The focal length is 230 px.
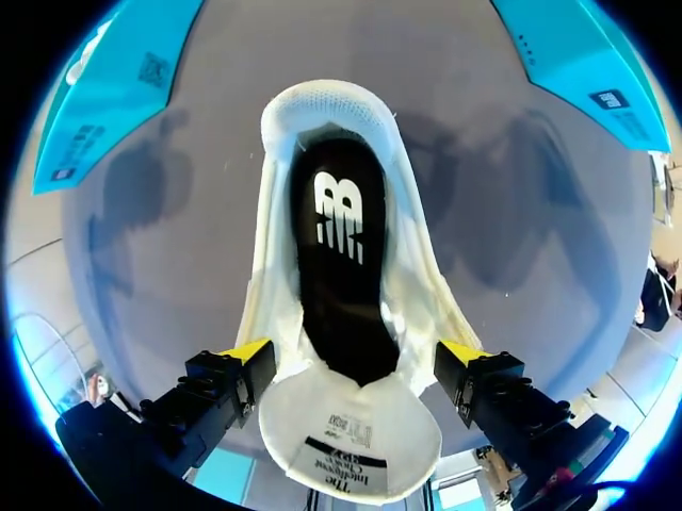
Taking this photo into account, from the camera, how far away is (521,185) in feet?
0.55

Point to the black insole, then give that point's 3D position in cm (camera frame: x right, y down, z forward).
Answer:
(338, 245), at (-1.1, -1.1, 14.3)

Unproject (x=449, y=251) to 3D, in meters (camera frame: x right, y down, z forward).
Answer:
(0.082, -0.009, 0.187)

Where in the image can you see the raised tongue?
(350,437)

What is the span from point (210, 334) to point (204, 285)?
0.209ft

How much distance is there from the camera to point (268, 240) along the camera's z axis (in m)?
0.10

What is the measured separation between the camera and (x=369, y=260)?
0.14 m

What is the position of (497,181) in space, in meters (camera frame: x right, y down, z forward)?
(0.130, -0.074, 0.168)

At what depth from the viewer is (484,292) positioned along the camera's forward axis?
0.652 ft

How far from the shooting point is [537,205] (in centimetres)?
17.3

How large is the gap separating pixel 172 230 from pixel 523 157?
1.210ft

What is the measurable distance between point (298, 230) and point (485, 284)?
18.0 centimetres

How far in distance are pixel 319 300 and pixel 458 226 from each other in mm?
132

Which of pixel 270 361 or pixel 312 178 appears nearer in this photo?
pixel 270 361

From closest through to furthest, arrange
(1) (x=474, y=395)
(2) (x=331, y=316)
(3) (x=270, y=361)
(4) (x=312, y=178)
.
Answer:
(1) (x=474, y=395), (3) (x=270, y=361), (4) (x=312, y=178), (2) (x=331, y=316)

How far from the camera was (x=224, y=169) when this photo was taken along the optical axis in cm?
16.3

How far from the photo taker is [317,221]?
0.14 m

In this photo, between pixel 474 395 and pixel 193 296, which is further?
pixel 193 296

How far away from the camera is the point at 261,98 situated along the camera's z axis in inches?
5.73
